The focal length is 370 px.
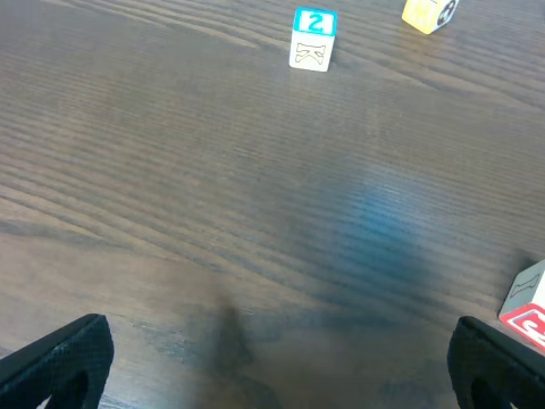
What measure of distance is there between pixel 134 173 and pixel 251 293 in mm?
102

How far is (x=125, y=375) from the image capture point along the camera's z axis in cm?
16.8

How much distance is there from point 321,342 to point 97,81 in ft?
0.747

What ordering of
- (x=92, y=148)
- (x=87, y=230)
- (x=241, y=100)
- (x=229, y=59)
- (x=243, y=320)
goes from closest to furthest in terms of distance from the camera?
1. (x=243, y=320)
2. (x=87, y=230)
3. (x=92, y=148)
4. (x=241, y=100)
5. (x=229, y=59)

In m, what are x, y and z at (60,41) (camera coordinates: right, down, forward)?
(-0.160, -0.123, 0.279)

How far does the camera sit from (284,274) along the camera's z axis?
19.5 centimetres

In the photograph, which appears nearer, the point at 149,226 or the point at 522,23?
the point at 149,226

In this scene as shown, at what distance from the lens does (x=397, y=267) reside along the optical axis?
7.86 inches

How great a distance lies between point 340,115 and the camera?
0.255 metres

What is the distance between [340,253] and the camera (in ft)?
0.664

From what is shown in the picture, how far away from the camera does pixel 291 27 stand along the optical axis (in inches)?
11.89

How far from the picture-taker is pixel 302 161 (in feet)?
0.763

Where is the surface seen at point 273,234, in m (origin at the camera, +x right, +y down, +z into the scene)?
(0.000, 0.017, 0.206)

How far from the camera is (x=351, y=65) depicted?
0.282 m

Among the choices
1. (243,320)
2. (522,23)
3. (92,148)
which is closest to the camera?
(243,320)

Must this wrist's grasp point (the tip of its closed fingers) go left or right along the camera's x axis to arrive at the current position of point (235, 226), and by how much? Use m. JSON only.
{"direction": "left", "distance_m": 0.021}

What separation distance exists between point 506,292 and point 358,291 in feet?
0.269

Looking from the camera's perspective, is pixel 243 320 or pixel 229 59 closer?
pixel 243 320

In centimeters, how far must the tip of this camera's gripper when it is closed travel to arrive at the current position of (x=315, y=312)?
9.5

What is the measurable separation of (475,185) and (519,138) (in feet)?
0.199

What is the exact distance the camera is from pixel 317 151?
237mm

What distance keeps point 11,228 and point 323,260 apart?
0.557ft

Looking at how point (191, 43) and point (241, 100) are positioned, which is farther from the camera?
point (191, 43)

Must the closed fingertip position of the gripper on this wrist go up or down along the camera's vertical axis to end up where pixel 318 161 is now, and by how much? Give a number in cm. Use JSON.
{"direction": "up", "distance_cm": 6.1}

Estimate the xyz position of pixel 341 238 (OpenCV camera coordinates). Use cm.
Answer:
(3.9, 1.9, 20.7)

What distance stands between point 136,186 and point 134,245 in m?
0.038

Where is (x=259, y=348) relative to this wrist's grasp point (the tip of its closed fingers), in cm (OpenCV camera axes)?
(-0.7, 3.5, 8.1)
